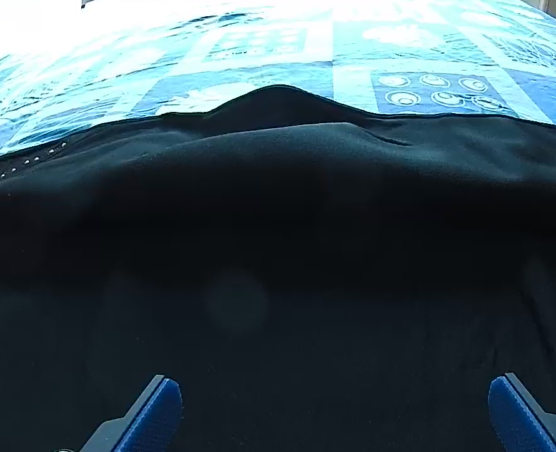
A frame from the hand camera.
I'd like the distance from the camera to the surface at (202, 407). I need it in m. 0.149 metres.
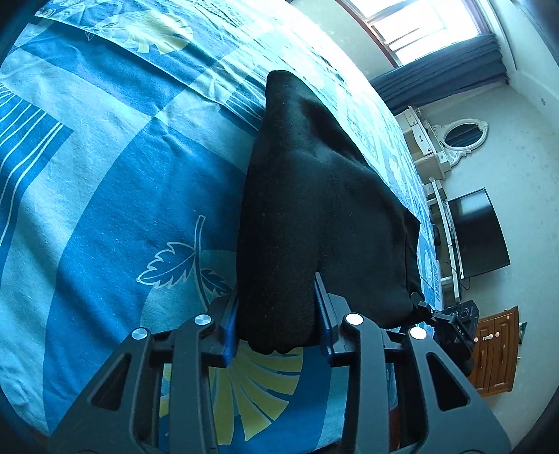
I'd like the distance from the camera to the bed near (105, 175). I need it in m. 0.091 metres.
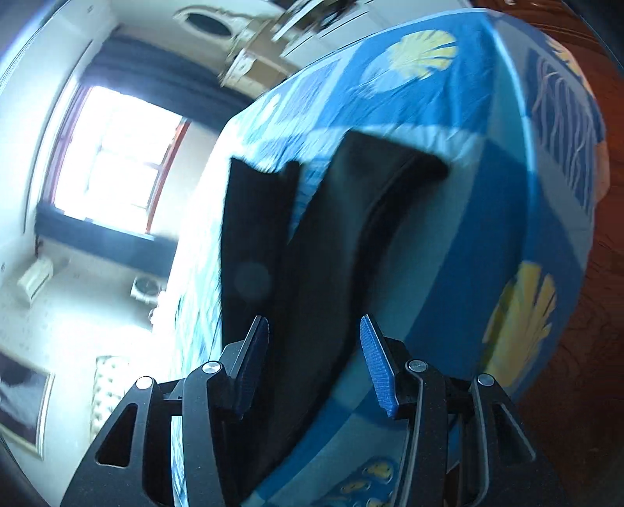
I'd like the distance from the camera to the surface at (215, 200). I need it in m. 0.743 metres.
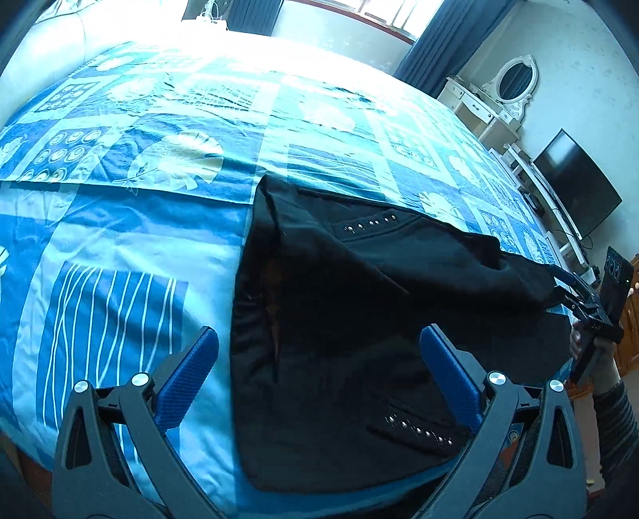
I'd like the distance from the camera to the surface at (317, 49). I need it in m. 0.986 metres.
